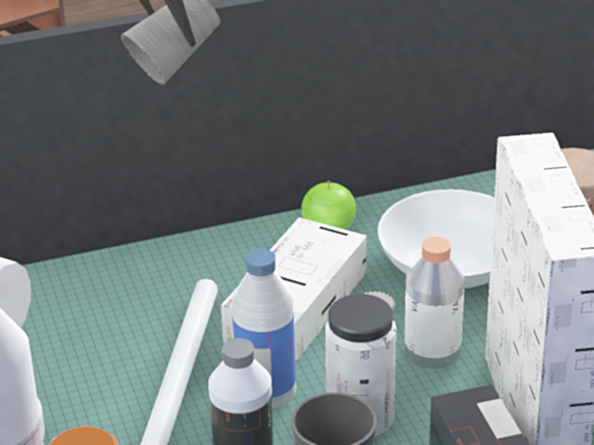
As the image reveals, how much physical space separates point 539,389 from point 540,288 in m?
0.10

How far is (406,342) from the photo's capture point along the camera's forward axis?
1.73 meters

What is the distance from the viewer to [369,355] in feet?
5.13

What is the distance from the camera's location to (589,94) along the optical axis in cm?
217.3

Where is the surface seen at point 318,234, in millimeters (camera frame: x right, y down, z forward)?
(25, 13, 1836)

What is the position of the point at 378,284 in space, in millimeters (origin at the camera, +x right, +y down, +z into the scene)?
(92, 70, 1845)

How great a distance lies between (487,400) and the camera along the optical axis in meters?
1.56

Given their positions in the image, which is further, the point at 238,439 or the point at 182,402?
the point at 182,402

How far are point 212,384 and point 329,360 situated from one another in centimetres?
12.1

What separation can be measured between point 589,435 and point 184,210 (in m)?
0.71

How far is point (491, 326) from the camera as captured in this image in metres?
1.69

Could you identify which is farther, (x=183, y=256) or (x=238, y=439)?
(x=183, y=256)

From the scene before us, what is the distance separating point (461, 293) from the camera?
5.521 ft

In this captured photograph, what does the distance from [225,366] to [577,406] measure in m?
0.33

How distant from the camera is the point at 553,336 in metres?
1.46

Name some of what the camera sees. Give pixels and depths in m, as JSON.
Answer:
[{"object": "jar", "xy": [363, 353], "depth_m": 1.561}, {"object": "cup", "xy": [168, 40], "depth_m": 1.755}]

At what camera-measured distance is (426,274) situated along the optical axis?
65.56 inches

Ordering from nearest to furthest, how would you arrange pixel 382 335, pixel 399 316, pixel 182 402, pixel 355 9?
pixel 382 335, pixel 182 402, pixel 399 316, pixel 355 9
